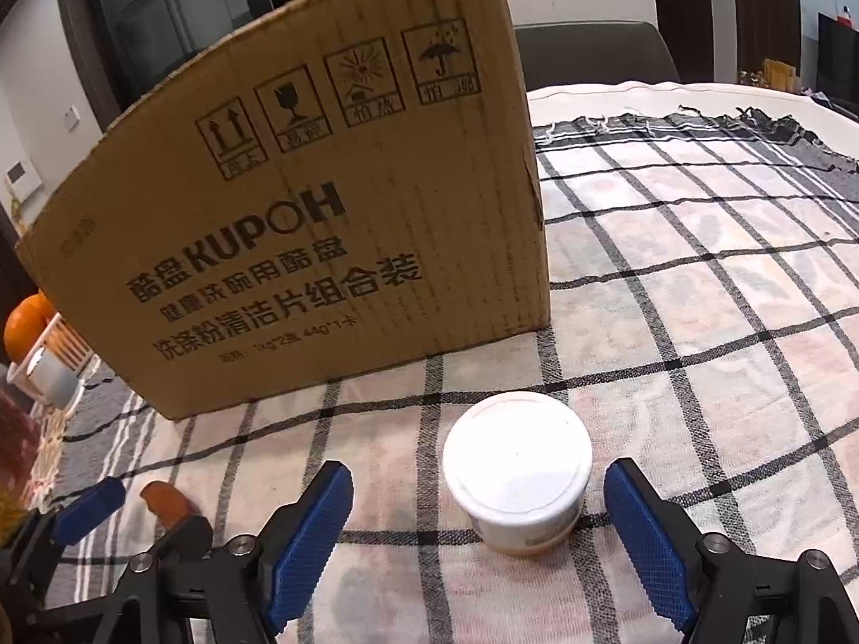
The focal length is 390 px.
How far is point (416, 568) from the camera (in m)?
0.120
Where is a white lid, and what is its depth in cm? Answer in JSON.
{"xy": [518, 482], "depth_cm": 9.4}
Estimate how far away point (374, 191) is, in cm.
10.9
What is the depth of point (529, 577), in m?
0.111
